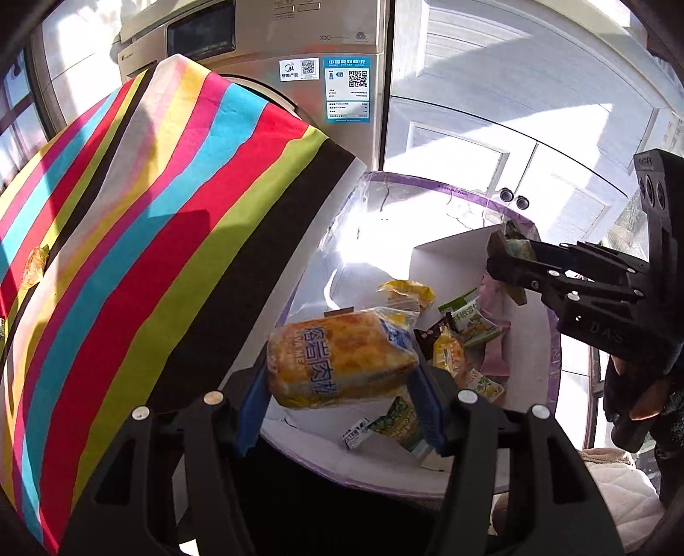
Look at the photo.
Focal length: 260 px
the spot at pixel (x=480, y=371) or the spot at pixel (x=294, y=106) in front ... the spot at pixel (x=480, y=371)
depth at the spot at pixel (x=249, y=85) ... 30.5 cm
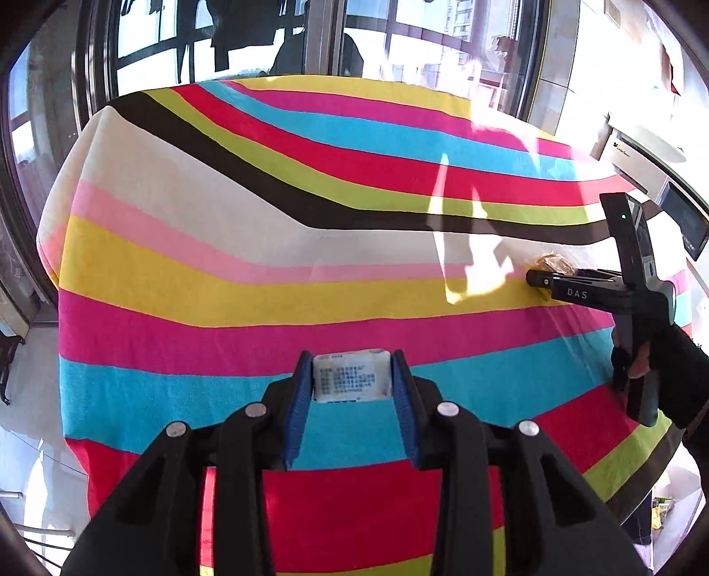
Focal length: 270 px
the spot at pixel (x=439, y=426) or the spot at pixel (x=378, y=155) in front ... the spot at pixel (x=439, y=426)
depth at the spot at pixel (x=335, y=126) ... 36.0 cm
